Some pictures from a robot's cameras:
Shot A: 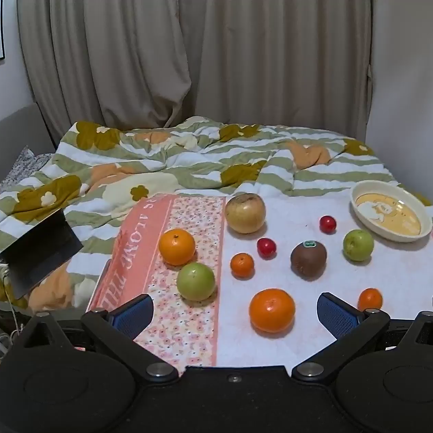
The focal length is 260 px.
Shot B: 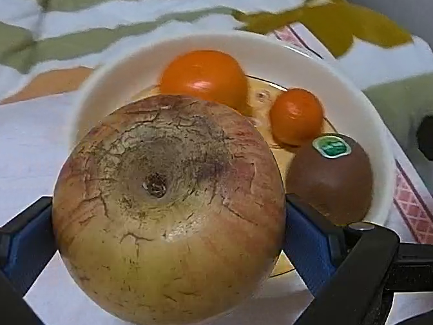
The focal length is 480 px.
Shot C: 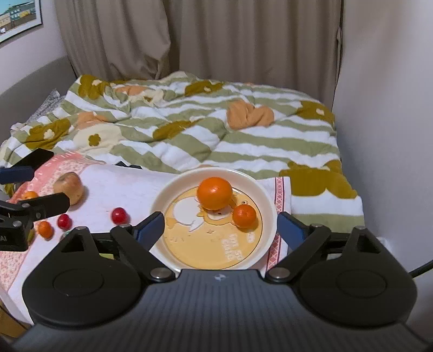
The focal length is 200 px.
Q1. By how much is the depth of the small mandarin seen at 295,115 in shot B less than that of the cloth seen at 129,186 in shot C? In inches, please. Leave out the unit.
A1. 3.5

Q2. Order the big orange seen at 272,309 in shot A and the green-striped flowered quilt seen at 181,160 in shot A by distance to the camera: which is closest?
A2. big orange

